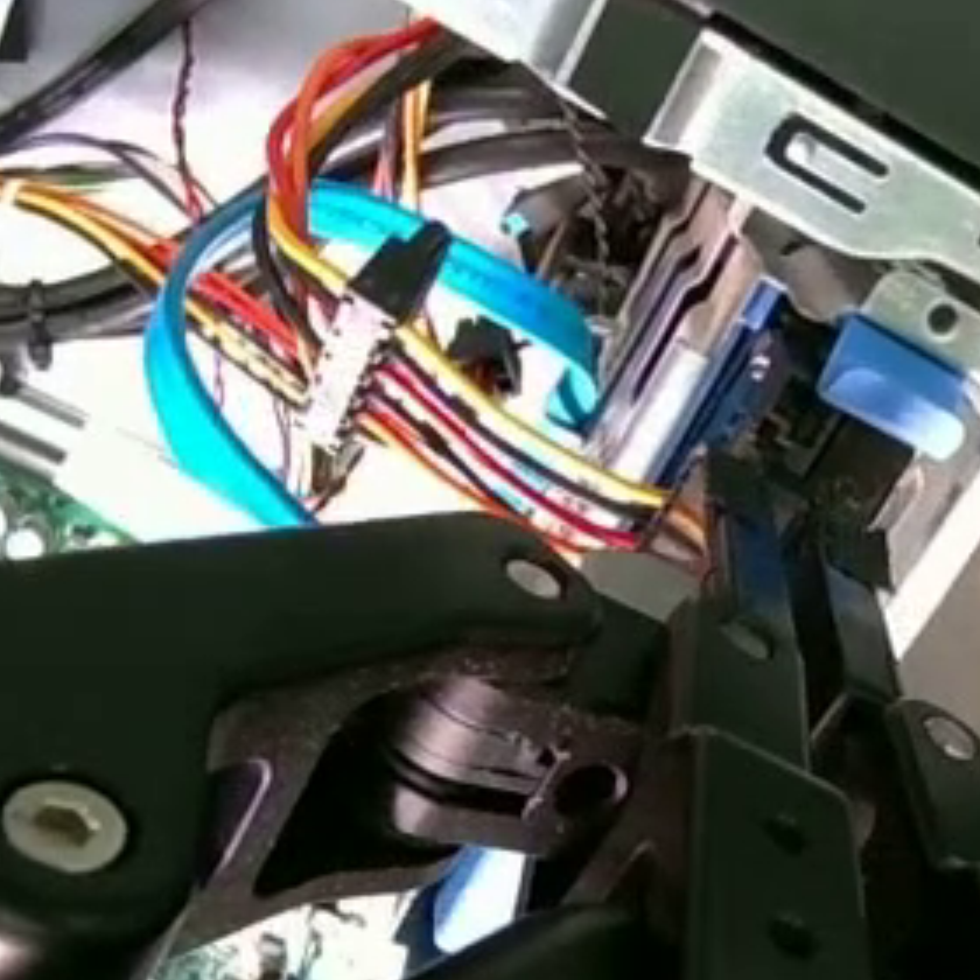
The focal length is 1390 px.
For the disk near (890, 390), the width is 1.1 cm.
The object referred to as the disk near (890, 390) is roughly 1.7 cm long.
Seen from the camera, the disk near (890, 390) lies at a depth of 15.4 cm.
